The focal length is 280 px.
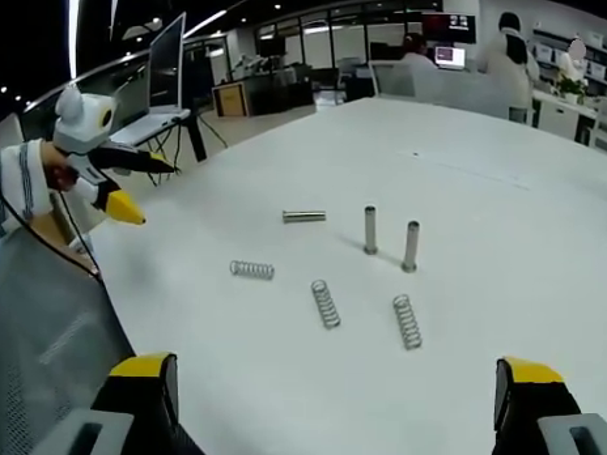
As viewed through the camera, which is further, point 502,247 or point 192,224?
point 192,224

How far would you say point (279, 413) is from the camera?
0.179m

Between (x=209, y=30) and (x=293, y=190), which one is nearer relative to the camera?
(x=293, y=190)

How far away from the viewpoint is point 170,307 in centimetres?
28.8

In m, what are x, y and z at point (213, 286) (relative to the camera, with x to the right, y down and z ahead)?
(-0.106, 0.068, 0.307)

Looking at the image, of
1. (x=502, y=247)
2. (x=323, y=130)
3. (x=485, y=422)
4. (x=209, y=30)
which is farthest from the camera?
(x=209, y=30)

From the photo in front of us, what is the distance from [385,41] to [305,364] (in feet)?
17.830

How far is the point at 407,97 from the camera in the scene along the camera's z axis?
6.593ft

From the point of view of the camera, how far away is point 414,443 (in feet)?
0.458

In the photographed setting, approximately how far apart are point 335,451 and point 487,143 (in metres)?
0.738

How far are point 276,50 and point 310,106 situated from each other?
128.8cm

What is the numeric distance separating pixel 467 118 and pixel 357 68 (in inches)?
168.48

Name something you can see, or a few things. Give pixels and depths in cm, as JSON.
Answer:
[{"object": "springs", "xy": [326, 303], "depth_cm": 26.0}]

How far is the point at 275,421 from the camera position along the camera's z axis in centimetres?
17.4

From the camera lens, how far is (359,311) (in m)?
0.250

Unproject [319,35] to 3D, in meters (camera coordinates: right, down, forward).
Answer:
(0.223, -3.854, 4.599)

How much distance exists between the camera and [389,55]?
419.5 centimetres

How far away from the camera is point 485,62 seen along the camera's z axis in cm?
175.1
